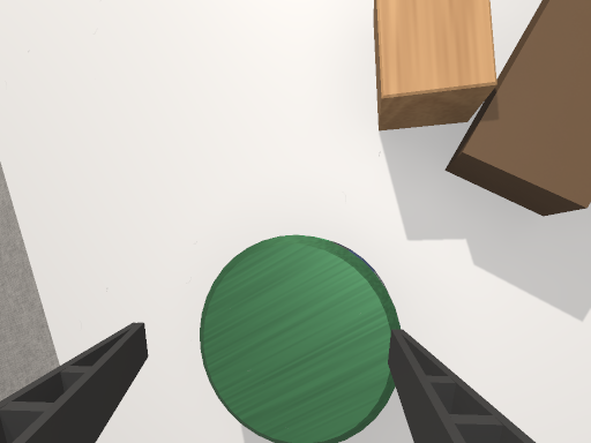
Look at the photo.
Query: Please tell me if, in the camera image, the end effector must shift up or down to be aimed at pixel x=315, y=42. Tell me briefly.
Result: Should be up.
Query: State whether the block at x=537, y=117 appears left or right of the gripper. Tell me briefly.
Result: Right for the block at x=537, y=117.
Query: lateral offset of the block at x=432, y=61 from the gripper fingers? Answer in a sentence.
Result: That's 2.4 in to the right.
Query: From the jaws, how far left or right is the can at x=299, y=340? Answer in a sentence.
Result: It comes to 0.4 in to the right.
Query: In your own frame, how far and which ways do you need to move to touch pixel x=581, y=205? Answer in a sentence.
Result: The move is 4.4 in to the right, 1.7 in up and 0.9 in forward.
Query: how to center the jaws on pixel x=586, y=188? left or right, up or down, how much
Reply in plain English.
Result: 4.5 in to the right and 1.9 in up in the end effector's frame.
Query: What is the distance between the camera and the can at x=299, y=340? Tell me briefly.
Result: Somewhere near 5.1 in.
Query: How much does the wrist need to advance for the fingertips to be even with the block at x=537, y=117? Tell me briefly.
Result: Roughly 1.4 in.
